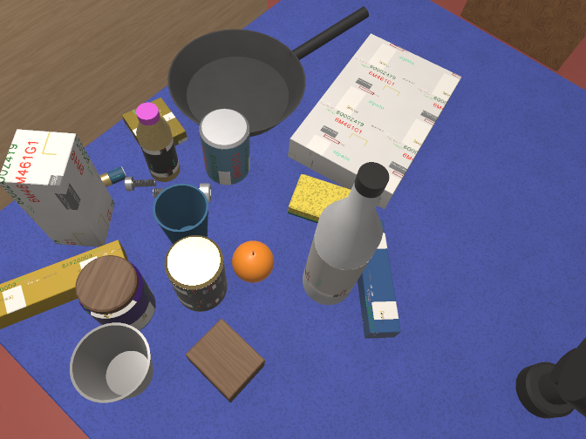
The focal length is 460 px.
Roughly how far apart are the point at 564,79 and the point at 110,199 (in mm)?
891

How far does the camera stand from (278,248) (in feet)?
2.371

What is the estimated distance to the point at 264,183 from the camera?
2.537 ft

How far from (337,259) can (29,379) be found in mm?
1068

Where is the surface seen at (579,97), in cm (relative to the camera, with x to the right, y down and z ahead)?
(56.4, -24.1, 91.8)

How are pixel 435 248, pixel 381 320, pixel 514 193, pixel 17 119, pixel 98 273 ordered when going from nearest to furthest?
pixel 98 273 → pixel 381 320 → pixel 435 248 → pixel 514 193 → pixel 17 119

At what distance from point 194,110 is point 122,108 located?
41.9cm

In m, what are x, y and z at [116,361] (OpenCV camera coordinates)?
(-0.238, 0.192, 0.625)

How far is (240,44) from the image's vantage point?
879mm

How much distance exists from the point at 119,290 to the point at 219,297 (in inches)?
5.57

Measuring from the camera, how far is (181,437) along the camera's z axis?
1.950ft

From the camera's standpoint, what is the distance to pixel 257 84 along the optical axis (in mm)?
862

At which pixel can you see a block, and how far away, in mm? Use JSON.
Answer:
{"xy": [226, 360], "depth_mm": 594}

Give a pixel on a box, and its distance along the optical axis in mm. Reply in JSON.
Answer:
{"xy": [57, 186], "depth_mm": 541}

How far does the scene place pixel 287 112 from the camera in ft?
2.669

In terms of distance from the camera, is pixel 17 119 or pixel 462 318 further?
pixel 17 119

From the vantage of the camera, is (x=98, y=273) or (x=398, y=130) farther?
(x=398, y=130)

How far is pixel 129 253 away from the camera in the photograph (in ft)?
2.297

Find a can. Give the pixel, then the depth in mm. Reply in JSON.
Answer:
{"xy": [197, 273], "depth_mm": 580}

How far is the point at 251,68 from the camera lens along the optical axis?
0.879 meters

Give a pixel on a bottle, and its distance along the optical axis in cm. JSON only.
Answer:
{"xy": [345, 238], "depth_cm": 50.5}
